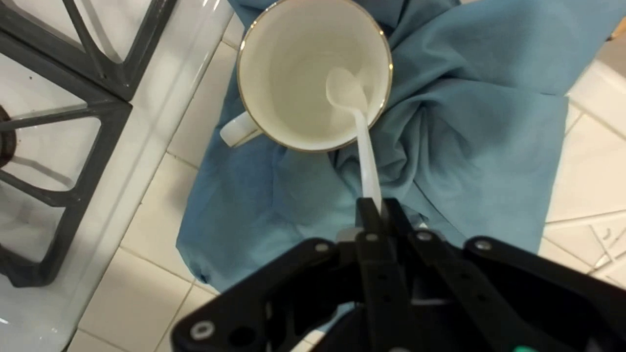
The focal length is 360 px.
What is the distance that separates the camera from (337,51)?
8.91 inches

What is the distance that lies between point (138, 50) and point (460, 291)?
0.33m

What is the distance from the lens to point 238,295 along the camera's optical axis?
9.7cm

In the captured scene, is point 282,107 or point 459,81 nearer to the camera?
point 282,107

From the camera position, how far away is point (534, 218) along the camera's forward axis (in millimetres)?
306

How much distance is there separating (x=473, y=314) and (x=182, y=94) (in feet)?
1.00

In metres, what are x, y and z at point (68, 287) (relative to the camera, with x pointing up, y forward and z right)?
(-0.115, 0.378, -0.260)

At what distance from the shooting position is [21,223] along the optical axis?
1.250ft

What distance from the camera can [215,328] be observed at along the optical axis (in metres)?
0.09

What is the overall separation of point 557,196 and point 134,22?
42.4 centimetres

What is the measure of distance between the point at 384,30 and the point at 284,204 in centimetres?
15.5

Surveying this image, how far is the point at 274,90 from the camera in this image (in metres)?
0.23

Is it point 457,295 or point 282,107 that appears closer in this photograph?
point 457,295

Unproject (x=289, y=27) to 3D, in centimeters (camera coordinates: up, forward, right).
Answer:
(9.1, 21.6, -1.5)

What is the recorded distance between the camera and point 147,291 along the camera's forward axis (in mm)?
373

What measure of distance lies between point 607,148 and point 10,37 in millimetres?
537

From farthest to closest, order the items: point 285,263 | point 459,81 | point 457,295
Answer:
point 459,81
point 285,263
point 457,295

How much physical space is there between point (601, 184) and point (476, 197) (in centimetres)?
13.9

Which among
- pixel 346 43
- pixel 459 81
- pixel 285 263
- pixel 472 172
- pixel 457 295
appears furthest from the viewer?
pixel 472 172

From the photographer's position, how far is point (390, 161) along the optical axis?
275 millimetres

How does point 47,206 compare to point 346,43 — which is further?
point 47,206

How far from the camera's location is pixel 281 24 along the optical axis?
0.21 metres

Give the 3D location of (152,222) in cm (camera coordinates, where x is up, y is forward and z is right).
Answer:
(-4.4, 35.3, -16.0)
